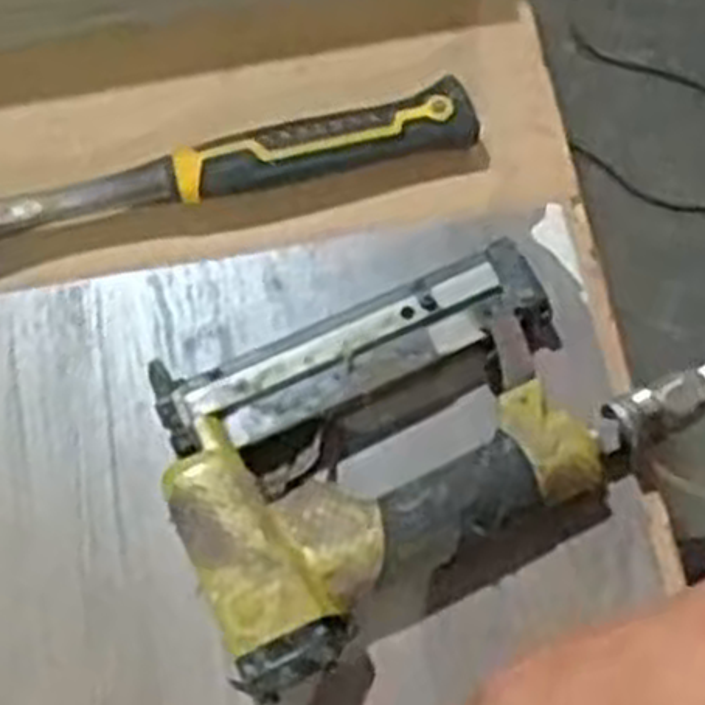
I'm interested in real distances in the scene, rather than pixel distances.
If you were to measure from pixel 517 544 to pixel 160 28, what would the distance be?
0.339 m

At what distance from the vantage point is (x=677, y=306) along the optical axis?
1.576m

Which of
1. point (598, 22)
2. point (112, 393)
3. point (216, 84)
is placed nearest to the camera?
point (112, 393)

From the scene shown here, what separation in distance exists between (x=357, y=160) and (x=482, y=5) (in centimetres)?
14.1

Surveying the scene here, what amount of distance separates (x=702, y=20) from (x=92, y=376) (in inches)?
56.81

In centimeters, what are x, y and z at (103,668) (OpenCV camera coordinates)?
(-10.6, 13.4, 52.8)

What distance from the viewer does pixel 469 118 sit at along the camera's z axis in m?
0.605

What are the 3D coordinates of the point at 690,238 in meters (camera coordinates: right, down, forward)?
(0.445, -0.150, 1.638)

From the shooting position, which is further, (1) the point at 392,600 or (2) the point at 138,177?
(2) the point at 138,177

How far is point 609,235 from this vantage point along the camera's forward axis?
1612 mm

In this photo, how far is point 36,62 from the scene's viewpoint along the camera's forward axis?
663 mm

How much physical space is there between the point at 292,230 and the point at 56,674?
23.1 cm

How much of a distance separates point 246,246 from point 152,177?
2.19 inches

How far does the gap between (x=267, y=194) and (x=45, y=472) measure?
16.7 centimetres

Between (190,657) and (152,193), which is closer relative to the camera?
(190,657)

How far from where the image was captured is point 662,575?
535 mm

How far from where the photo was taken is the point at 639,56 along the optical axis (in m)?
1.760

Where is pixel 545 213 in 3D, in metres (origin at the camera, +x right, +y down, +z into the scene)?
(0.093, -0.067, 0.601)

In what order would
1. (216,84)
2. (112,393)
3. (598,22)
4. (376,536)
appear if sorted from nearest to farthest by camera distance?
(376,536) → (112,393) → (216,84) → (598,22)

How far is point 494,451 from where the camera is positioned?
1.711 ft

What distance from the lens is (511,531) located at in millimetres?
514

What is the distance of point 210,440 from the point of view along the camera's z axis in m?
0.524
